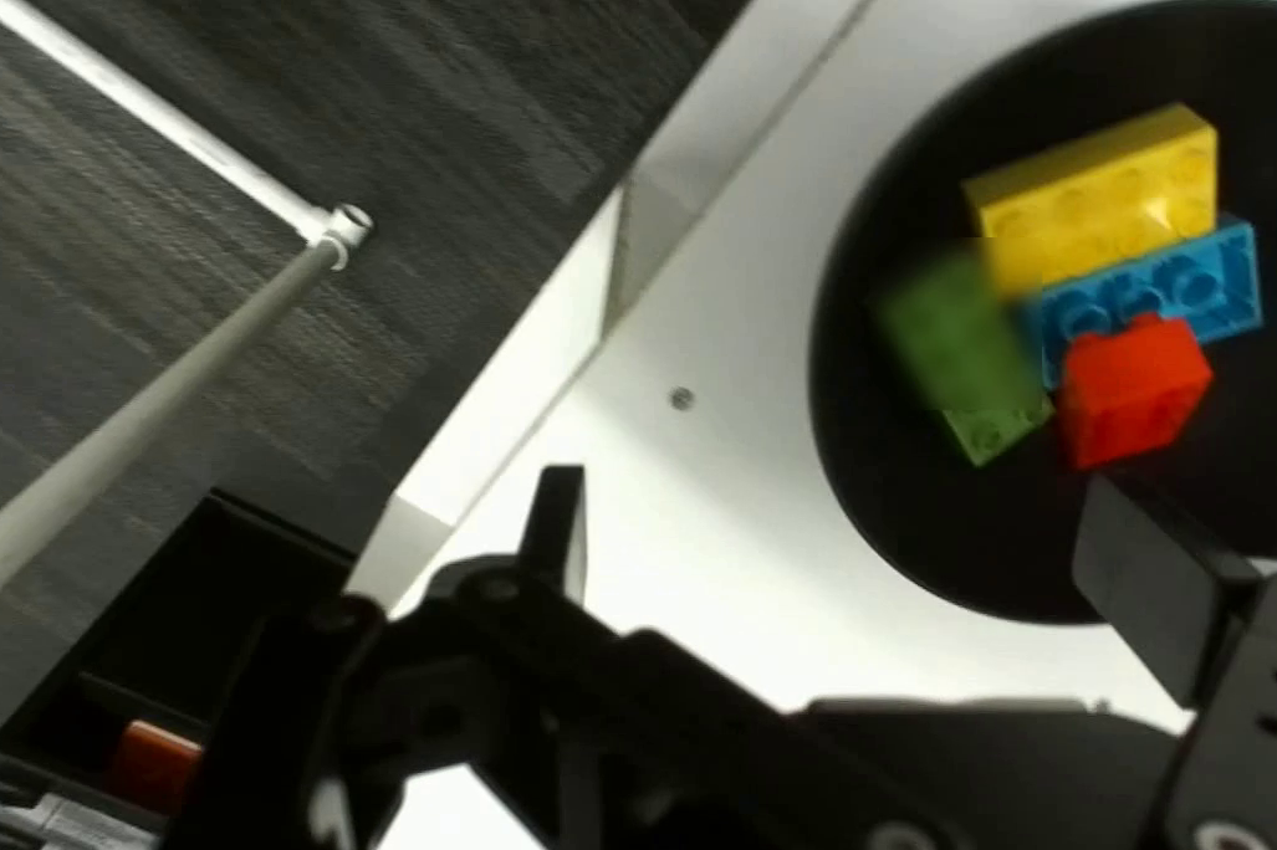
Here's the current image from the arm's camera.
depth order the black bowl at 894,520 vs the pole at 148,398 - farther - The pole.
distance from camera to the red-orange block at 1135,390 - 25.6 centimeters.
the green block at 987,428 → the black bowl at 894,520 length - 4.5 centimeters.
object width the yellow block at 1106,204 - 3.6 centimeters.
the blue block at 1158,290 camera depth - 26.2 centimeters.
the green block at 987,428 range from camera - 28.7 centimeters.
